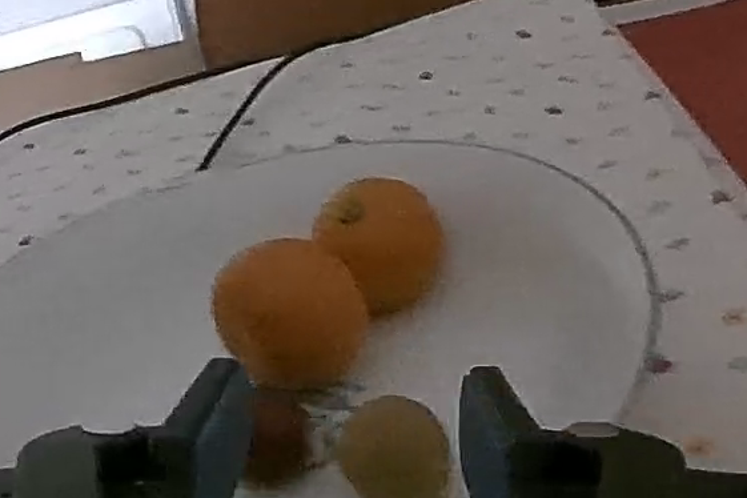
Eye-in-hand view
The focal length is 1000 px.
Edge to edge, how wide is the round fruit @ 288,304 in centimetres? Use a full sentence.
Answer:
For the round fruit @ 288,304, the width is 3.8 cm.
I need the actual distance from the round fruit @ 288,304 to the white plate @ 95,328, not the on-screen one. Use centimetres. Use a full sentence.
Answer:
The real-world distance between the round fruit @ 288,304 and the white plate @ 95,328 is approximately 7.8 cm.
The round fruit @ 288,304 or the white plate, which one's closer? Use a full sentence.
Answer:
Of the two, the white plate and the round fruit @ 288,304, the one nearest the camera is the round fruit.
